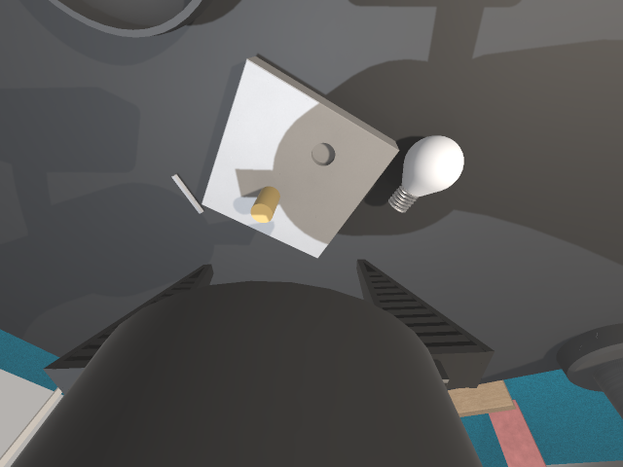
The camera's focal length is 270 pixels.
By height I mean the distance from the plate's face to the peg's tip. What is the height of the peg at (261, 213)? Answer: 0.022m
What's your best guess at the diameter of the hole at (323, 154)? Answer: 0.014m
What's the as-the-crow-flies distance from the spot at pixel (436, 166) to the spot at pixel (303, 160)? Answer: 0.074m
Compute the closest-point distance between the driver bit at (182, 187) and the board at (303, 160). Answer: 0.014m
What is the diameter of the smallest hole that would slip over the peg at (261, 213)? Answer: 0.013m
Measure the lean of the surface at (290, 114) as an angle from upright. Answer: 90°
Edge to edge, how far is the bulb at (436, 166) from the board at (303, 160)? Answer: 0.006m
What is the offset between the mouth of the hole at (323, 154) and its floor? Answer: 0.005m
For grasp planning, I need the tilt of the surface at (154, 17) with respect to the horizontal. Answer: 67°
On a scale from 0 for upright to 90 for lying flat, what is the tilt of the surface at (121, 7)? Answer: 24°
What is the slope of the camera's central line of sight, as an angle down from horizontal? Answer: 53°
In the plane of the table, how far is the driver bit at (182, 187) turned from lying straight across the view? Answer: 67°
